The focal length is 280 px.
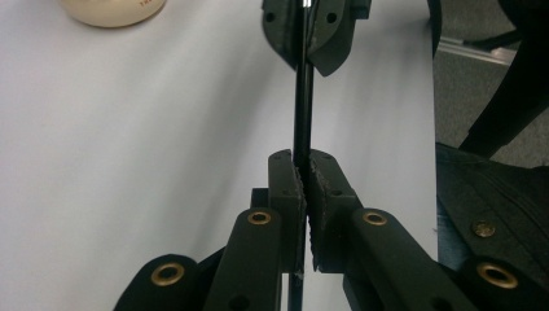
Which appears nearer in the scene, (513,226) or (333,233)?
(333,233)

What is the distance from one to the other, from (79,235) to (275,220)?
16.8 cm

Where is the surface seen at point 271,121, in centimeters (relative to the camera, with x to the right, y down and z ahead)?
(-0.3, -2.8, 22.5)

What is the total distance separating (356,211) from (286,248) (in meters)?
0.023

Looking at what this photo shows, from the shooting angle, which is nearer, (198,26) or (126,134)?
(126,134)

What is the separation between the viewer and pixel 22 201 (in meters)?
0.187

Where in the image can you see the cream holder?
(113, 11)

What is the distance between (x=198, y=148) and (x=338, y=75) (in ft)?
0.449

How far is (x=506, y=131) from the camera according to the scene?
398mm

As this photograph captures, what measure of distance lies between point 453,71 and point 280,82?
3.533ft

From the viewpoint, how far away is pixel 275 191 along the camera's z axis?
0.273 ft

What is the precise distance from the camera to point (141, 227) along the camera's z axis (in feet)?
0.597

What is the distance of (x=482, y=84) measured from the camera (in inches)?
40.44

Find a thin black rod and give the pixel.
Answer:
[301, 110]

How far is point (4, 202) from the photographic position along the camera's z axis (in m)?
0.186

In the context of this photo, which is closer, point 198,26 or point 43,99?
point 43,99

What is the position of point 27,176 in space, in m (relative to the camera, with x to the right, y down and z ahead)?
(-0.173, 0.015, 0.195)

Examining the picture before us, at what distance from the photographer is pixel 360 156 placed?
213mm

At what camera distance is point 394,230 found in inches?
2.68
